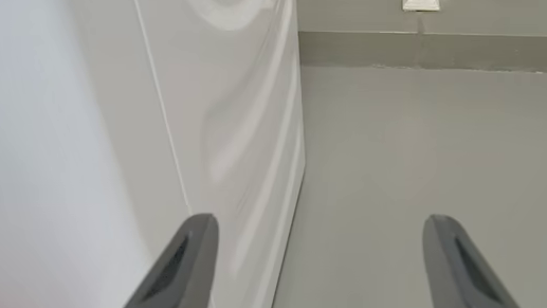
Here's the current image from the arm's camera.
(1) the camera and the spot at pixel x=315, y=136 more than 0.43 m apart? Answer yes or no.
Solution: yes
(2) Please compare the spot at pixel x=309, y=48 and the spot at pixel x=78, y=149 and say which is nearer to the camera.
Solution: spot at pixel x=78, y=149
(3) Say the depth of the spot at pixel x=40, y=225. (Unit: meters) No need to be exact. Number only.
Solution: 0.26
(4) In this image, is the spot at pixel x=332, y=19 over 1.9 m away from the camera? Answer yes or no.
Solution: no
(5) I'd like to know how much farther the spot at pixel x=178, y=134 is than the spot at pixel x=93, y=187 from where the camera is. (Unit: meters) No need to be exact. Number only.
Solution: 0.05
